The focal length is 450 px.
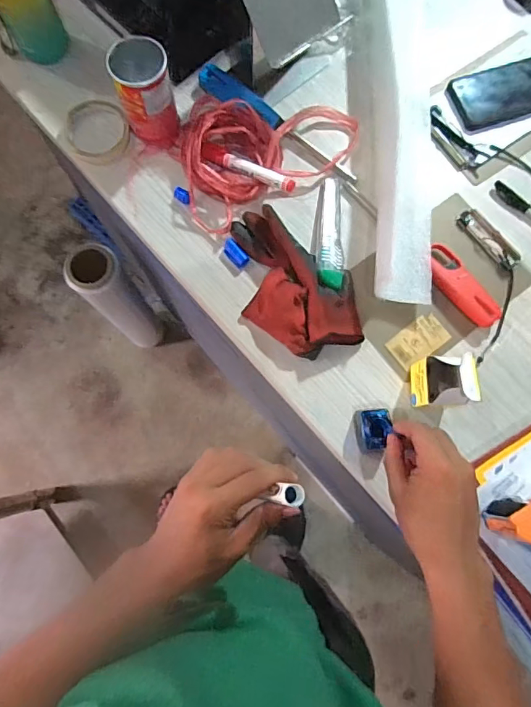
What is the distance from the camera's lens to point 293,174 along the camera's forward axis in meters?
0.582

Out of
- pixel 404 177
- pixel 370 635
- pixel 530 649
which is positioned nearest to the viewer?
pixel 530 649

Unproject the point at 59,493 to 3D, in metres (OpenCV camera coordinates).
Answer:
(-0.625, 0.425, 1.367)

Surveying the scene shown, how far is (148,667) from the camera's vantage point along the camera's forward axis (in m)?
0.338

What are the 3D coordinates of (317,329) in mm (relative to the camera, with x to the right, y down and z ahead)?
(61, -29, 536)

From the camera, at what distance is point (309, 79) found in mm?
641

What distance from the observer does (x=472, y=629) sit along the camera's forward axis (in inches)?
14.35

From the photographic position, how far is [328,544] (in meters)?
1.349

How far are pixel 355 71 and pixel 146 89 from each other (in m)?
0.315

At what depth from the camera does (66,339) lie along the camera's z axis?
1.485m

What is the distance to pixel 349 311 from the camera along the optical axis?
0.557 metres

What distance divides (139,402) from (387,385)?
1.046 metres

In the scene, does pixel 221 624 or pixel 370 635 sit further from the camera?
pixel 370 635

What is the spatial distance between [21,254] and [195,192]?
1211 mm

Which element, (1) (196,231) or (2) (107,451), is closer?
(1) (196,231)

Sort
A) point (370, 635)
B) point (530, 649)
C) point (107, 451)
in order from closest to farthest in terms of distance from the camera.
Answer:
point (530, 649)
point (370, 635)
point (107, 451)

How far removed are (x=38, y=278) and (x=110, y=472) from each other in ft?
2.293

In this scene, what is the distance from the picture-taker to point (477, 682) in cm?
35.4

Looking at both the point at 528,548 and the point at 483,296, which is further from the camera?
the point at 483,296

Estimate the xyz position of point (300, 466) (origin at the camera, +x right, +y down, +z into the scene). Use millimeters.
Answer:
(106, 344, 1369)

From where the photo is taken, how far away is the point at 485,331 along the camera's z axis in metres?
0.573

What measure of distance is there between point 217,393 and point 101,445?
1.291 ft

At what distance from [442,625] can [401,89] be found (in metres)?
0.637
